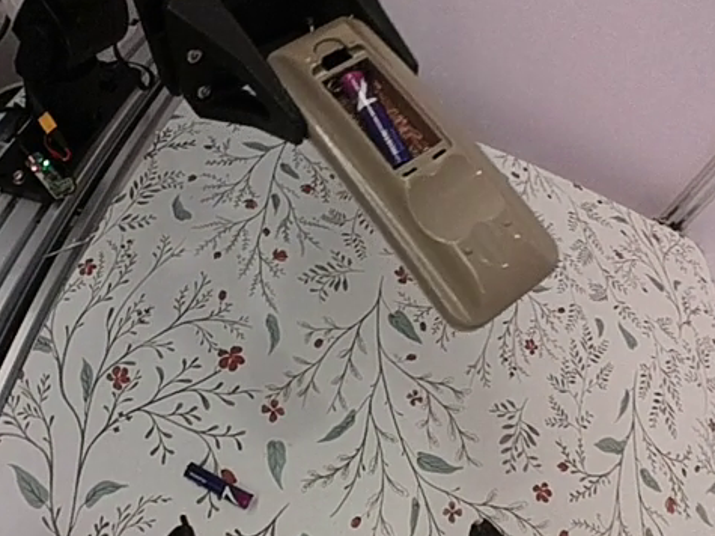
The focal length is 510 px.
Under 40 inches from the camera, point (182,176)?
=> Yes.
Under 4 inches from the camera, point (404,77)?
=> No.
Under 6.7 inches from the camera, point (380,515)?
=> No.
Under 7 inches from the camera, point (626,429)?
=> No.
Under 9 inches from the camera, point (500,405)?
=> No.
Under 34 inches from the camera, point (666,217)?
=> Yes.
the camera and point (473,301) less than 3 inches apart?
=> No.
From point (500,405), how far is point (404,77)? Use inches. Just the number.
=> 11.0
